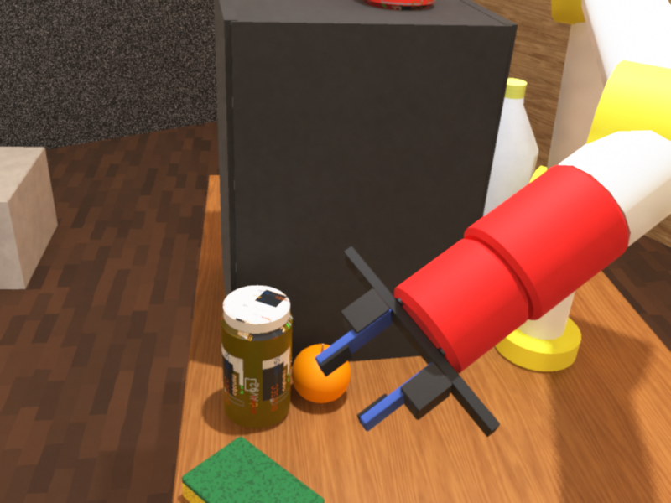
(1) How far is the jar at <257, 355> located from the point at <376, 232>?
Solution: about 0.187 m
(2) From where this photo was taken, how far away is the jar at <257, 355>?
Solution: about 0.666 m
(3) Say the depth of the point at <303, 275>.
Solution: about 0.751 m
(4) From the viewpoint of this shot, is the point at <560, 434> under 1 m away?
Solution: yes
